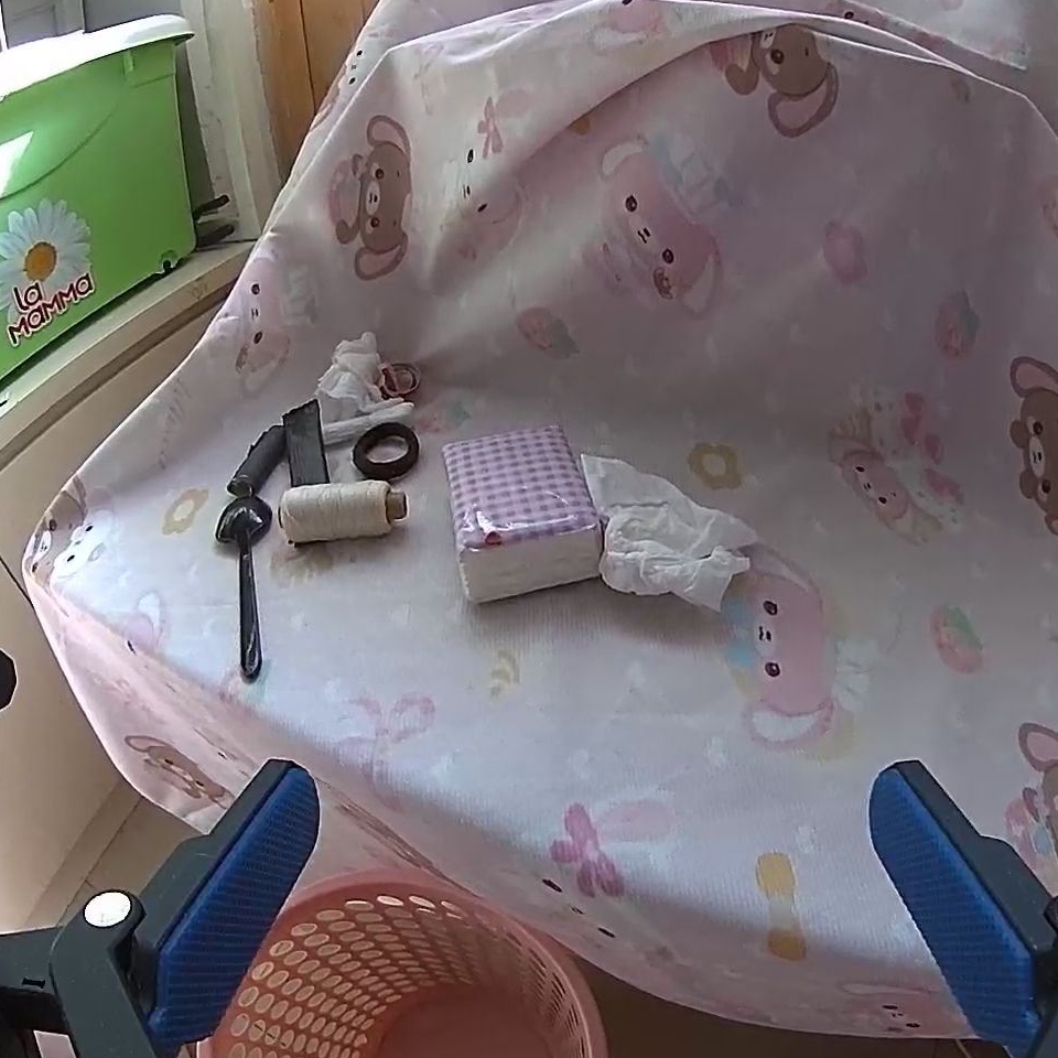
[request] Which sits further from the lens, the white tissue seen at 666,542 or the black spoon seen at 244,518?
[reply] The black spoon, by depth.
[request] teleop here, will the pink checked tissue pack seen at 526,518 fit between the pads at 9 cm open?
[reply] Yes.
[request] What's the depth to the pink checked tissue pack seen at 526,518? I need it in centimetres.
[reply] About 24 cm.
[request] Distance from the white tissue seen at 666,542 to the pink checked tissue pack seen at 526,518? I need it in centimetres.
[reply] About 5 cm apart.
